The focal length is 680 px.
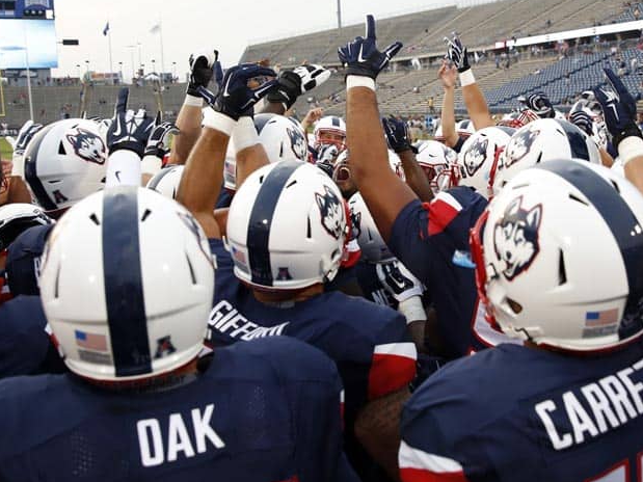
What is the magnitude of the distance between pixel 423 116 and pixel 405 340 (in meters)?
36.3

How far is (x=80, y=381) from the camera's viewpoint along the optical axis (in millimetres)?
1771

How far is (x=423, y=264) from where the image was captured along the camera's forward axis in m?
3.09

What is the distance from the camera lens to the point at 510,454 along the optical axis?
163cm

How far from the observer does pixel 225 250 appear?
3.19 m

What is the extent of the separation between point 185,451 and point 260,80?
3132 mm

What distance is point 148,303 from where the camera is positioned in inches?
68.2

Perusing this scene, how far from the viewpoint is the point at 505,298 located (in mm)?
1924

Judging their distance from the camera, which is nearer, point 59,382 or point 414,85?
point 59,382

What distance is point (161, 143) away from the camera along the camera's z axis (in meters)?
5.70

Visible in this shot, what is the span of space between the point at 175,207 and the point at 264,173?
1.01 m

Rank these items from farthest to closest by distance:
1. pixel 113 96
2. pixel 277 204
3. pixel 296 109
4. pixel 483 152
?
pixel 113 96 → pixel 296 109 → pixel 483 152 → pixel 277 204

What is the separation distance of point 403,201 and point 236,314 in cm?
99

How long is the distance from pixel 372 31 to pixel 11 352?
2366 mm

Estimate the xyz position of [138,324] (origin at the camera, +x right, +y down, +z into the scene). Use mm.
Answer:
(-460, 211, 1723)

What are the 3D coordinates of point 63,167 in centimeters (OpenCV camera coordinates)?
(-154, -44, 411)

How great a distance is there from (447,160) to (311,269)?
419cm

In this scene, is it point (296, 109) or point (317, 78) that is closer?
point (317, 78)

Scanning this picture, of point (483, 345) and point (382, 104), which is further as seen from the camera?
point (382, 104)

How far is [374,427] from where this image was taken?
256 cm

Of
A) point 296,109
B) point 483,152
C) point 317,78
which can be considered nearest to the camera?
point 483,152

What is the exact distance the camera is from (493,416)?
1.66 m

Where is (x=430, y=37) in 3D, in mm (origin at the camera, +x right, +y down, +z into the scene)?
(8824, -16402, 55085)
